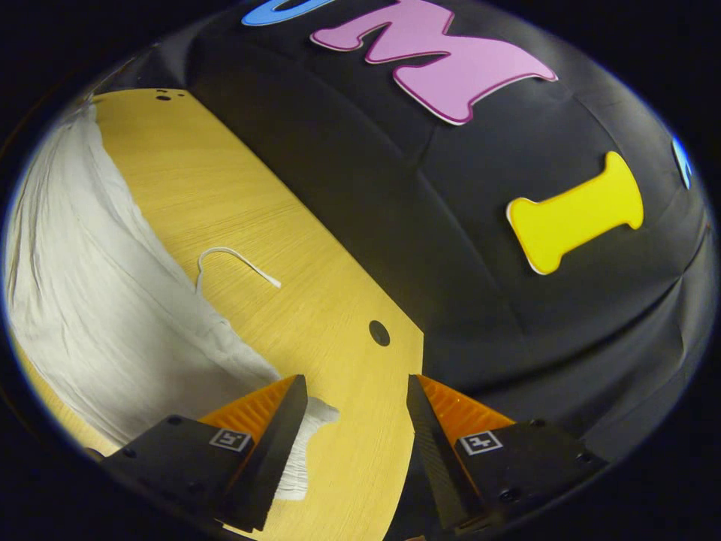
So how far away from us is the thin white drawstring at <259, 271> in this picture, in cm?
Roughly 30.3 cm.
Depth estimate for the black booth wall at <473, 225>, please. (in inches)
Roughly 15.4 in.
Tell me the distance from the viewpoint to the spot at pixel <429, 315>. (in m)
Roughly 0.543 m.
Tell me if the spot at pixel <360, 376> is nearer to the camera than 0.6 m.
Yes.
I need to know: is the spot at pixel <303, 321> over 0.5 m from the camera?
No.
